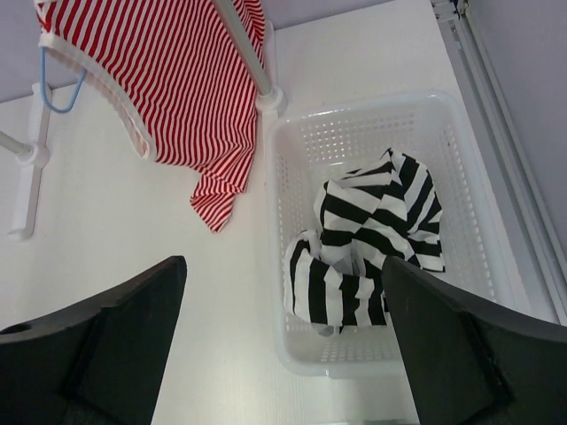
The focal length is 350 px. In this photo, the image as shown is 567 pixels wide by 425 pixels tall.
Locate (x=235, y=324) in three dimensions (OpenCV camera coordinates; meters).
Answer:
(-0.079, 0.166, 0.531)

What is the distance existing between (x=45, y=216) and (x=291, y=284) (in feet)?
1.816

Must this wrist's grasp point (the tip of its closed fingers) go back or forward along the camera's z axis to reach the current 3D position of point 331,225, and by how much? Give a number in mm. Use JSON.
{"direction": "forward", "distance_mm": 253}

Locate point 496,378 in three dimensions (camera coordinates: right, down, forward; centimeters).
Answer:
(4.2, 3.2, 6.8)

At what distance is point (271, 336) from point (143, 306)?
0.437m

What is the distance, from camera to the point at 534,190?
20.30 inches

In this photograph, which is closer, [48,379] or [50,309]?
[48,379]

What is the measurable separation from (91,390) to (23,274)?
72.8 cm

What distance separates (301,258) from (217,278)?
212mm

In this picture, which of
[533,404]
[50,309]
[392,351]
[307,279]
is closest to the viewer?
[533,404]

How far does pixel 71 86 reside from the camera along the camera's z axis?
783mm

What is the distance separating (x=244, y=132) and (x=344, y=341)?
1.213 feet

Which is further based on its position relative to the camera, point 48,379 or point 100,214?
point 100,214

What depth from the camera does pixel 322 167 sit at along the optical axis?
1.890 feet

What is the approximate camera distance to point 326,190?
0.434 m

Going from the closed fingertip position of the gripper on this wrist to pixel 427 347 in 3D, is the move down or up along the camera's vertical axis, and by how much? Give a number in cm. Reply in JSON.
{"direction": "down", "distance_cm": 1.9}

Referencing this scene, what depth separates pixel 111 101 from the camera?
0.390 meters

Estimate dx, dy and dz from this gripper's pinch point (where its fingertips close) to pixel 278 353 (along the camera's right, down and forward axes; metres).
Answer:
(-0.008, 0.141, 0.253)

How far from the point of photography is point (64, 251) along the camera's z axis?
641 millimetres

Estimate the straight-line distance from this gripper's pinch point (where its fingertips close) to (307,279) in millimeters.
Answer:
253

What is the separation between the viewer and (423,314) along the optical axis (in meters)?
0.104

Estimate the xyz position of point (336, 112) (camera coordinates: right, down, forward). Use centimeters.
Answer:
(6.9, -14.6, 48.9)

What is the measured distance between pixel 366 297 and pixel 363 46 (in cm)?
48.3

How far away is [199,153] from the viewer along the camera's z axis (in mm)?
494

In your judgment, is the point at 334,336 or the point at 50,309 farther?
the point at 50,309

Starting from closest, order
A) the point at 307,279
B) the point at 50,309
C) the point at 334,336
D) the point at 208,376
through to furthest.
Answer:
the point at 307,279 → the point at 334,336 → the point at 208,376 → the point at 50,309

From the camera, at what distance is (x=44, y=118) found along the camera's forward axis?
755 mm
